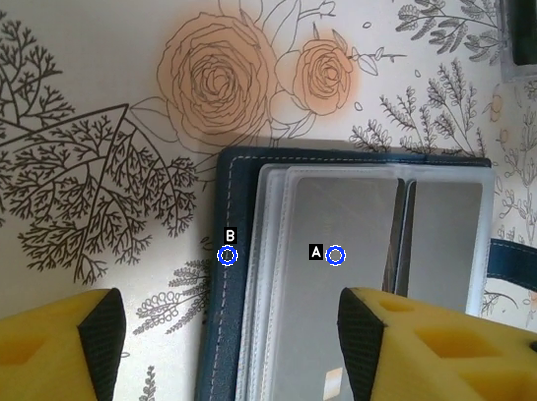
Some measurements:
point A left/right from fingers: right: 35 mm
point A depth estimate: 129 mm
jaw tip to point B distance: 21 mm
